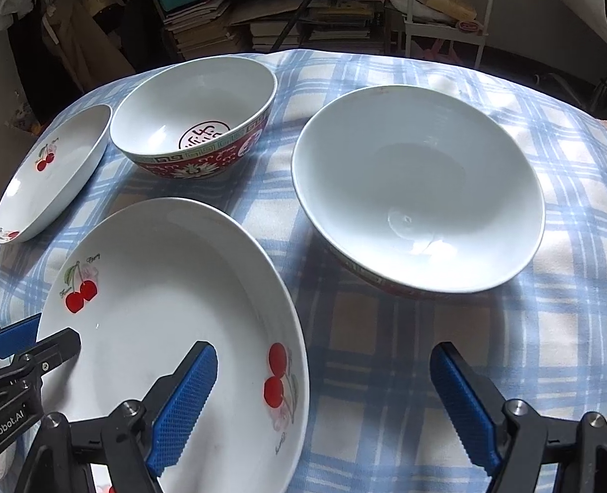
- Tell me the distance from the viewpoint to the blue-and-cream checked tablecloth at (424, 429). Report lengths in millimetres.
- I'd say 110 mm.
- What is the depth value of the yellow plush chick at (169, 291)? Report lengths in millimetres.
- I can't see the yellow plush chick here.
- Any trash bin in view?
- no
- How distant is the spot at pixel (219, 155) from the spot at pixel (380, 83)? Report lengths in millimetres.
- Straight line: 141 mm.
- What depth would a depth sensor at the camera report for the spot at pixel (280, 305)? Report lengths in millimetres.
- 119 mm, roughly.
